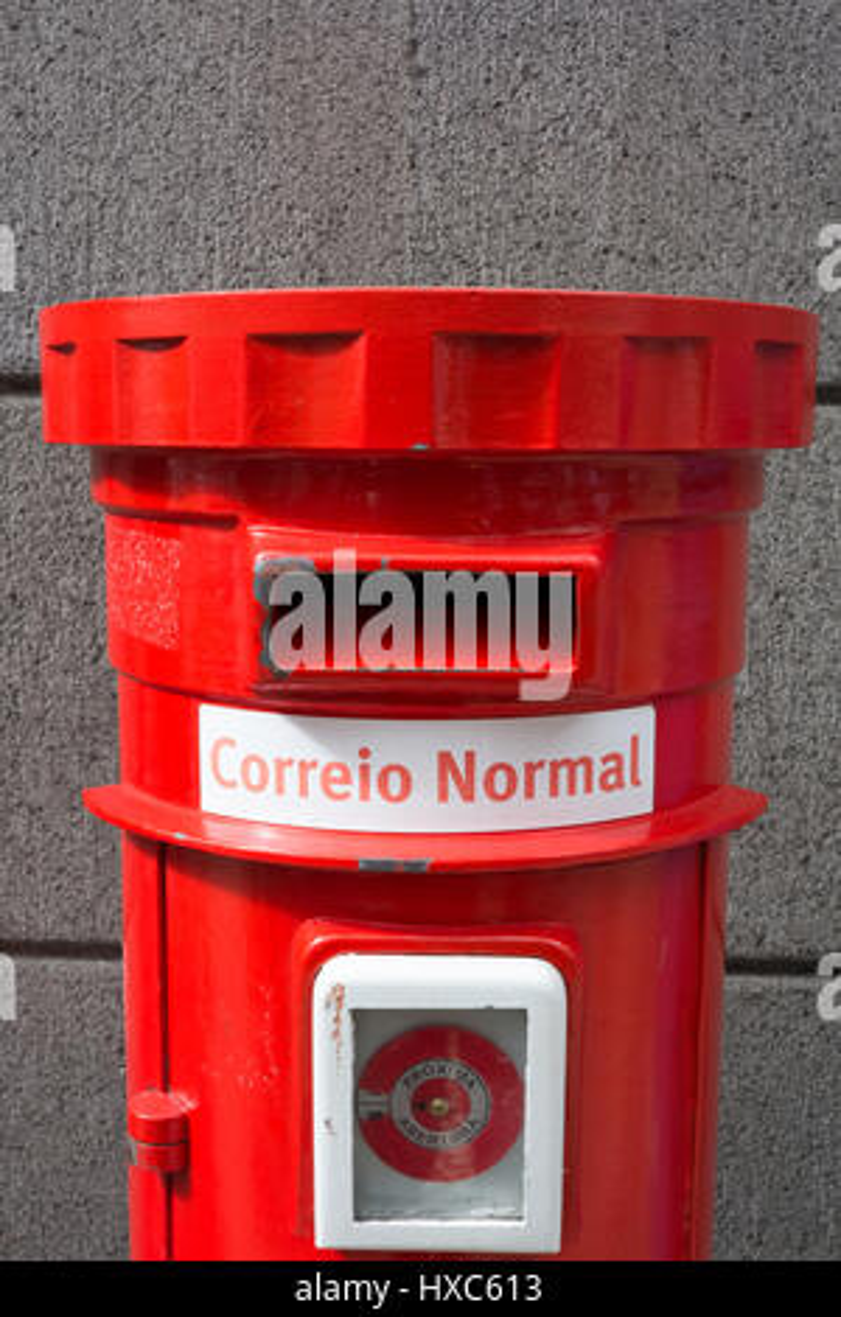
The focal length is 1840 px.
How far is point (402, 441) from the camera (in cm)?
108.2
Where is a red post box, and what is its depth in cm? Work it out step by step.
Pixel: (421, 752)
Opposite edges: (421, 1248), (430, 290)
Size in pixels = √((430 - 421)² + (1248 - 290)²) = 958 px
Real size ≈ 60.8 cm
Distance = focal length · real size / size in pixels = 1840 · 60.8 / 958 = 116.8 cm
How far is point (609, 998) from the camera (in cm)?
120.2
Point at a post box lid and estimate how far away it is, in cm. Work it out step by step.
Pixel: (430, 374)
Opposite edges: (43, 368), (811, 374)
Size in pixels = √((811 - 43)² + (374 - 368)²) = 768 px
Real size ≈ 45.8 cm
Distance = focal length · real size / size in pixels = 1840 · 45.8 / 768 = 109.7 cm
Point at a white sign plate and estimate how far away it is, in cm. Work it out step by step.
Pixel: (424, 771)
Opposite edges: (200, 766), (648, 771)
Size in pixels = √((648 - 200)² + (771 - 766)²) = 448 px
Real size ≈ 28.3 cm
Distance = focal length · real size / size in pixels = 1840 · 28.3 / 448 = 116.2 cm
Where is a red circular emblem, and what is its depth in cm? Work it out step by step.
Pixel: (441, 1102)
Opposite edges: (357, 1099), (522, 1108)
Size in pixels = √((522 - 357)² + (1108 - 1099)²) = 165 px
Real size ≈ 10.7 cm
Distance = focal length · real size / size in pixels = 1840 · 10.7 / 165 = 119.3 cm
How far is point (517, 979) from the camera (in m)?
1.148
